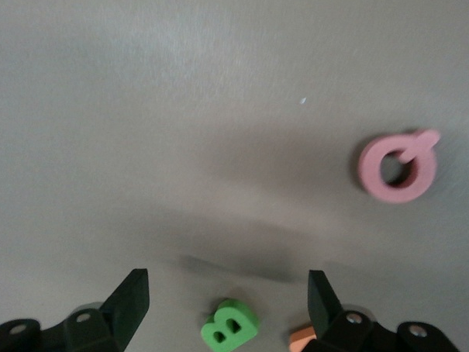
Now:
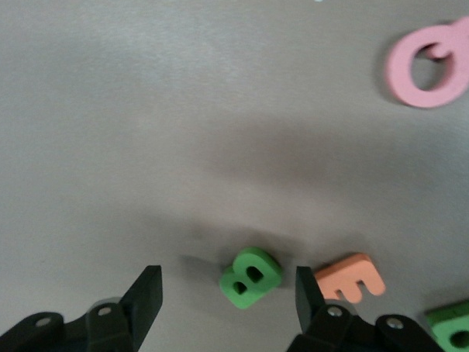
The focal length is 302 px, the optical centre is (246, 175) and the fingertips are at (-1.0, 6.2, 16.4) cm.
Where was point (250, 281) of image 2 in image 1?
[229, 331]
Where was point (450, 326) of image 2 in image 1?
out of view
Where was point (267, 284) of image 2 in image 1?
[244, 335]
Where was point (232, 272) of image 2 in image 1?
[213, 322]
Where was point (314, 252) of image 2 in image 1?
[289, 313]
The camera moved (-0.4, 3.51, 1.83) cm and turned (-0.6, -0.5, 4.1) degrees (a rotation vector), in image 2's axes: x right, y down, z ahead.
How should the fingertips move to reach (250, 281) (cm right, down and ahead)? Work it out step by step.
In image 1: (229, 331)
Lens distortion: small
With the camera's turn undone = (229, 331) rotated by (0.6, 0.5, -4.1) degrees = (243, 328)
Parallax in y = 328 − 281 = 47 px
Pixels from centre = 328 − 175 = 153 px
Depth = (focal length × move down − pixels from centre × move ahead) ÷ parallax = (302 × 3.51 − 153 × 1.83) ÷ 47 = (1060.02 − 279.99) ÷ 47 = 780.03 ÷ 47 = 16.6 cm
Right of the camera = (x − centre x) × depth ÷ focal length = (250 − 246) × 16.6 ÷ 302 = 0.2 cm
Down from the camera = (y − centre y) × depth ÷ focal length = (281 − 175) × 16.6 ÷ 302 = 5.8 cm
From the fingertips = (right, down, depth) − fingertips = (0.2, 5.8, 16.6) − (-1.0, 6.2, 16.4) = (1.2, -0.4, 0.2) cm
Between the fingers? yes
